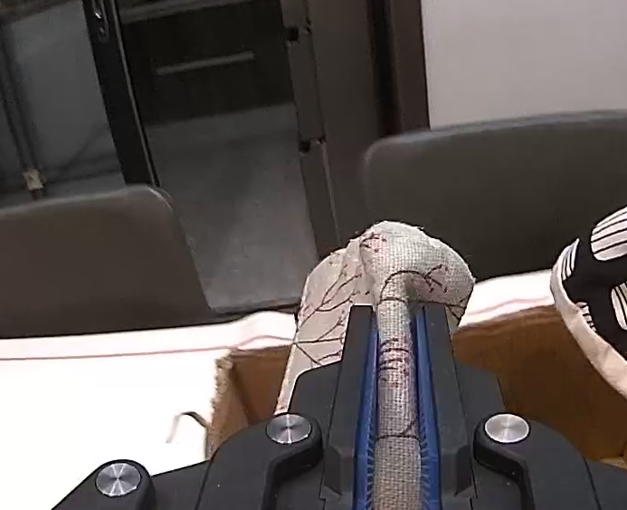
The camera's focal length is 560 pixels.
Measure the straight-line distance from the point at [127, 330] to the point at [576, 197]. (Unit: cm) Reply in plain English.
About 50.1 cm, straight-line.
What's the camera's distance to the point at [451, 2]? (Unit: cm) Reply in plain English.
Its depth is about 111.6 cm.
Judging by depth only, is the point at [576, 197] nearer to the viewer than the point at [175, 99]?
Yes
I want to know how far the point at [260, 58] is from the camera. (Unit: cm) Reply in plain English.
Its depth is about 302.4 cm.
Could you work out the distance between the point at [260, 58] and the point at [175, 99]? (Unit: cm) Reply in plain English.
Roughly 56.2 cm in a straight line.
